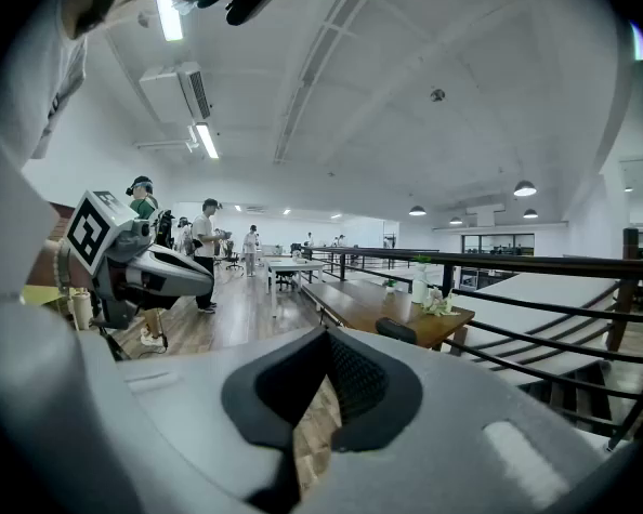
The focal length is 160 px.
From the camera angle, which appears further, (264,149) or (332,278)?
(264,149)

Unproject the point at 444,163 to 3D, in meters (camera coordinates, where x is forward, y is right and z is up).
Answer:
(3.147, 3.075, 2.313)

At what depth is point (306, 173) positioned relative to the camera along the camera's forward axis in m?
4.094

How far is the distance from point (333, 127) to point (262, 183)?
2.277 meters

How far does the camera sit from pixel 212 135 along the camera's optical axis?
2652mm

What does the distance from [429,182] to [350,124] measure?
10.239 ft

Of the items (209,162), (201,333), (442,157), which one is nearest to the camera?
(201,333)

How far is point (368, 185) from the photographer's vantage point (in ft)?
14.433

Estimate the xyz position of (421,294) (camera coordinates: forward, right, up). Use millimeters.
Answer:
(804, 546, -212)

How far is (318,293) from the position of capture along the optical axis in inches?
41.51

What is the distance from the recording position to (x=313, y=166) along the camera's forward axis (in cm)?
407.4

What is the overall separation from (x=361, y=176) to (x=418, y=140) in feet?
6.179

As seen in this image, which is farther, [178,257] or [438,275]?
[438,275]

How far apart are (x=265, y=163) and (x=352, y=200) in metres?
2.578

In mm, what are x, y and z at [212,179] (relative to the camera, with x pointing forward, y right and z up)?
(3623, -2885, 2021)

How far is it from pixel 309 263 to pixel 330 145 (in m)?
2.785

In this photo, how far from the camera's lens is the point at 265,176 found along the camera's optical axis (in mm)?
3933

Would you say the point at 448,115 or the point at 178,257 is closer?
the point at 178,257

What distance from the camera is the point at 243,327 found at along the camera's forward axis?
1.924 metres

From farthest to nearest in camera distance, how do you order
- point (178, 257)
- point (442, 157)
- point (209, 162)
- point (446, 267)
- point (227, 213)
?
point (227, 213) > point (209, 162) > point (442, 157) > point (446, 267) > point (178, 257)

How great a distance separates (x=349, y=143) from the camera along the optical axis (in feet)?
10.367

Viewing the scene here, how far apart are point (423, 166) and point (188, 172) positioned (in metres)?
6.212

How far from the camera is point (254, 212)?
15.024 feet
